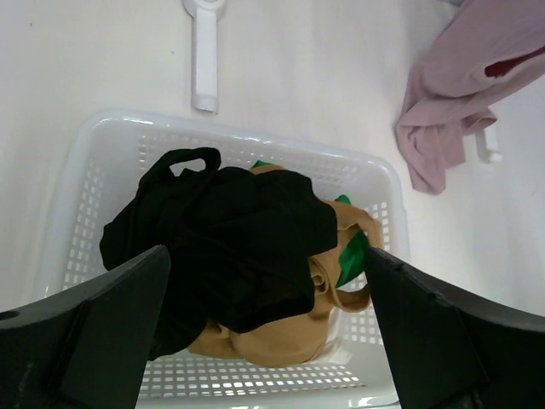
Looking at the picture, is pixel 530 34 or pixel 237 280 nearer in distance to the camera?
pixel 237 280

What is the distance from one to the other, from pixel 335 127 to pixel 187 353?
1.238 ft

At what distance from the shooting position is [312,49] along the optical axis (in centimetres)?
54.5

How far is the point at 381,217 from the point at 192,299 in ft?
0.78

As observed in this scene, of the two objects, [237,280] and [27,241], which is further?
[27,241]

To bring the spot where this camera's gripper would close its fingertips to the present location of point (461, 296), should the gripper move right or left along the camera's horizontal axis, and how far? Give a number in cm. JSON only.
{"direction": "right", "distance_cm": 5.1}

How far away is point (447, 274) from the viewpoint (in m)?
0.52

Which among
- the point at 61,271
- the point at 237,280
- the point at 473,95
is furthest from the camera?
the point at 473,95

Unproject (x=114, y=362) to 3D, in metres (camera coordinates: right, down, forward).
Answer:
(-0.046, 0.044, 0.094)

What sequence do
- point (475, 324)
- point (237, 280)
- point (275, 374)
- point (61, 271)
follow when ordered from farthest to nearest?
point (275, 374), point (61, 271), point (237, 280), point (475, 324)

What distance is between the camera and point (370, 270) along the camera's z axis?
5.46 inches

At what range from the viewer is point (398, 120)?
1.855 ft

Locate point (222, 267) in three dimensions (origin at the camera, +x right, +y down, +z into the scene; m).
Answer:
(-0.041, 0.048, 0.267)

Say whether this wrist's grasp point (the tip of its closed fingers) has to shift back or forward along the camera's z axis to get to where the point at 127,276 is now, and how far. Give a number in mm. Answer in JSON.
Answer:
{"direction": "back", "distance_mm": 48}

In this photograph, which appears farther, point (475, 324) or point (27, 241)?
point (27, 241)

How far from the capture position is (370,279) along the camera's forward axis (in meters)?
0.14

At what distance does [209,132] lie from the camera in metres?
0.34

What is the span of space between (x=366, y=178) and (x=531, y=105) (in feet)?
1.82

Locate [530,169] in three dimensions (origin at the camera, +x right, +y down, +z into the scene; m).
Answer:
(0.502, -0.074, 0.643)

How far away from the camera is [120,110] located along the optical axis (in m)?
0.31

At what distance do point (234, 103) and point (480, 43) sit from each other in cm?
37.1

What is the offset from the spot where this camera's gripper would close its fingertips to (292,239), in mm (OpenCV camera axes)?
(17, 7, 125)

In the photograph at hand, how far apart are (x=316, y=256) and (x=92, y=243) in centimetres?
23.1

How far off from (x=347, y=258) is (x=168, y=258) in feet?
0.88

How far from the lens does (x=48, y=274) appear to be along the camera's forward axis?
0.905ft

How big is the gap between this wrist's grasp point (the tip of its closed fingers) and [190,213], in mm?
144

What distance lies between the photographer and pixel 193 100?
44.4 cm
